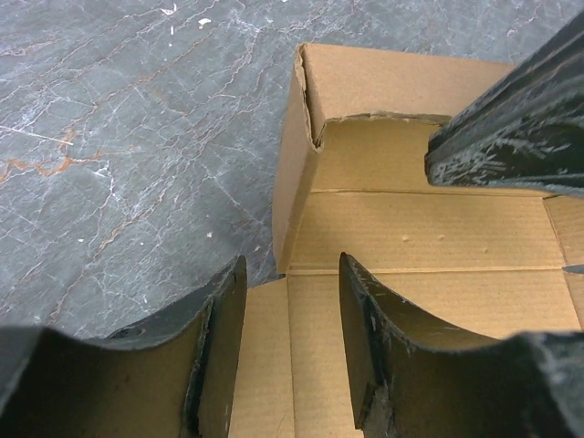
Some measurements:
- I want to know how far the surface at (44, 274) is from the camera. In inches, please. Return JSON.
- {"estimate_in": 6.6}
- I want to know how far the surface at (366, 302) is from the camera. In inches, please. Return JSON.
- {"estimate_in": 3.8}
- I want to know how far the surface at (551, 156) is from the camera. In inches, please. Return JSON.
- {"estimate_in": 3.6}
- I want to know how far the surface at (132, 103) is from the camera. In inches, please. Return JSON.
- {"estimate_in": 8.3}
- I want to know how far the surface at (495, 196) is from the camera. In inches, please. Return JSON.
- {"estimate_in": 8.9}
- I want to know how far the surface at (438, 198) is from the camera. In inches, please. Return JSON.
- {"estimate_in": 8.6}
